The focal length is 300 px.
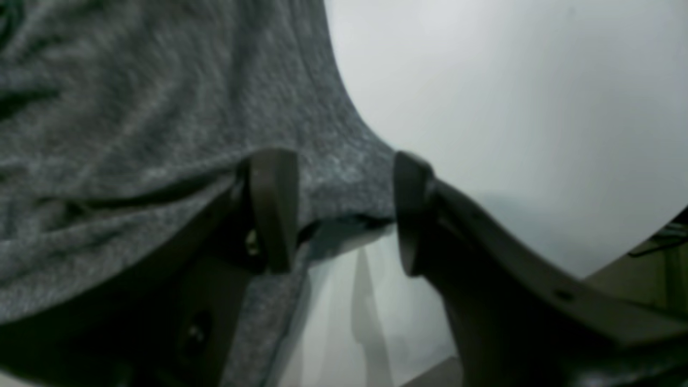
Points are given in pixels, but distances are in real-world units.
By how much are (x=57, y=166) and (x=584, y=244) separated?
300 millimetres

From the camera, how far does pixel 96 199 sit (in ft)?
0.427

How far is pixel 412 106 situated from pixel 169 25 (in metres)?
0.138

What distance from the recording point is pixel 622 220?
0.204m

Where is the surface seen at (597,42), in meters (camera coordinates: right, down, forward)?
(0.177, -0.106, 0.203)

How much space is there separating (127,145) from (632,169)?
313mm

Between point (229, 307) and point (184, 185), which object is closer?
point (229, 307)

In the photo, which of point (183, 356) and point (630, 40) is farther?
point (630, 40)

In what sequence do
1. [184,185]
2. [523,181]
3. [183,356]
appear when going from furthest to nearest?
[523,181] → [184,185] → [183,356]

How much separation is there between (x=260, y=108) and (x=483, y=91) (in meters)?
0.136

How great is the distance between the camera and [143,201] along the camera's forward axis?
0.135 metres

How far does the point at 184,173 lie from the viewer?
0.137m

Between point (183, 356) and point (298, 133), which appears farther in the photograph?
point (298, 133)

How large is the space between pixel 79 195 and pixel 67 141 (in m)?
0.029

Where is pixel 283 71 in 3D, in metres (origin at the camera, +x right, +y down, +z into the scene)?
(-0.031, -0.062, 0.149)

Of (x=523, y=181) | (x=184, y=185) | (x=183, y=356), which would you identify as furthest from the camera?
(x=523, y=181)

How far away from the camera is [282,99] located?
0.147 metres

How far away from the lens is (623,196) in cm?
20.5

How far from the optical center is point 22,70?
137 millimetres

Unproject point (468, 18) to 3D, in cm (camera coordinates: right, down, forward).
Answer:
(7.7, -11.0, 18.4)

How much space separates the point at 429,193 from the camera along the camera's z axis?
8.3cm

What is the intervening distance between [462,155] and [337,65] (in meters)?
0.091

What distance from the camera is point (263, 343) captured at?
5.68 inches
